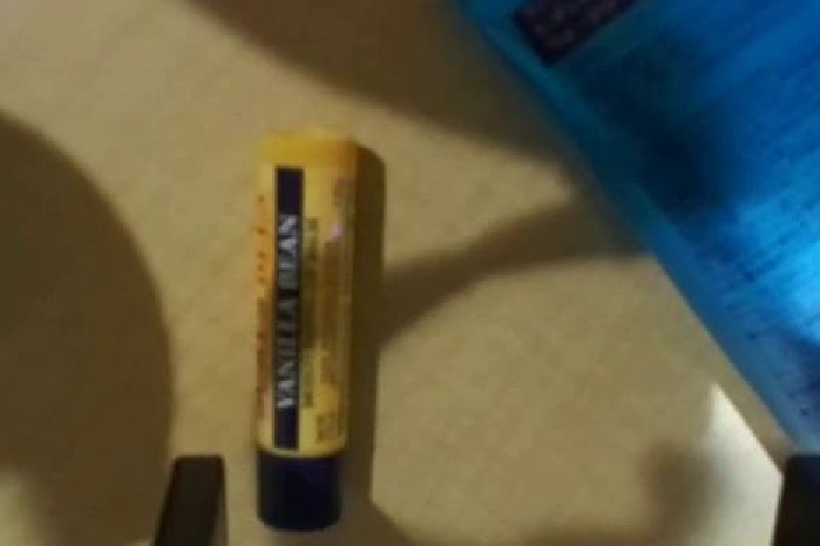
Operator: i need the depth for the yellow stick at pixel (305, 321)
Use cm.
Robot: It's 17 cm away.
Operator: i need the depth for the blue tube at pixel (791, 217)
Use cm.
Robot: It's 15 cm away.
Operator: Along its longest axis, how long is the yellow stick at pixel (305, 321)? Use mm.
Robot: 67 mm.
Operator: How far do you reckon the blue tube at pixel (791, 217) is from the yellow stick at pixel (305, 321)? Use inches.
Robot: Best guess: 3 in.
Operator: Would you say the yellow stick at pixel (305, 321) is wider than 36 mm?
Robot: no
